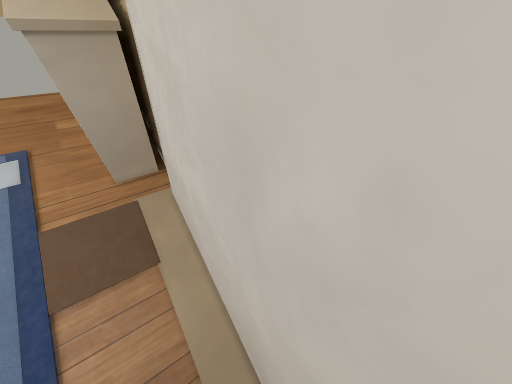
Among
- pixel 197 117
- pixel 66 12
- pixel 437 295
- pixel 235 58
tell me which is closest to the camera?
pixel 437 295

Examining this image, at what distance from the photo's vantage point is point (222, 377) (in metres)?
1.141

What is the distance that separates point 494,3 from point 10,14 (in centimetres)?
134.1

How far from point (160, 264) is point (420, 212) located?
1.535 meters

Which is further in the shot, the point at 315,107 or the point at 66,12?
the point at 66,12

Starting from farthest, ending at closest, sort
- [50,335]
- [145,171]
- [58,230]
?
[145,171] → [58,230] → [50,335]

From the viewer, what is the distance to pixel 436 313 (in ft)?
0.510

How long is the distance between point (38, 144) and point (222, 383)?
2.250 meters

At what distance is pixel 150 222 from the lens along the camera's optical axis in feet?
4.982

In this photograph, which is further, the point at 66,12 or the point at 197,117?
the point at 66,12

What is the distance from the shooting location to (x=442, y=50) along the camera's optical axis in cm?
10.5

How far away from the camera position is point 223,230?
25.18 inches

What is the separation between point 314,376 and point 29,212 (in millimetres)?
1931

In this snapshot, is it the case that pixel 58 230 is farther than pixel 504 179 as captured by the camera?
Yes

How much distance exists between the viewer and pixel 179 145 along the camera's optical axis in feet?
2.482

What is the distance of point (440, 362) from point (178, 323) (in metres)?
1.408

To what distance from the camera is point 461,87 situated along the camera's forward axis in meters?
0.103

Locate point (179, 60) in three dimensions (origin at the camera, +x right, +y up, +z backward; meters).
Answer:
(-0.166, 0.285, -0.439)

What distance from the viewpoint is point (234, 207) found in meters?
0.471

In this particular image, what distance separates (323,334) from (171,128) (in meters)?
0.779

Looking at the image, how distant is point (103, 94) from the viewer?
3.619 ft

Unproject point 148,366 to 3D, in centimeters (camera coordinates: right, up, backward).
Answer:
(-59.0, -95.8, -111.1)

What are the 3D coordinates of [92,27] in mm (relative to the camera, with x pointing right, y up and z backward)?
(-701, 705, -868)
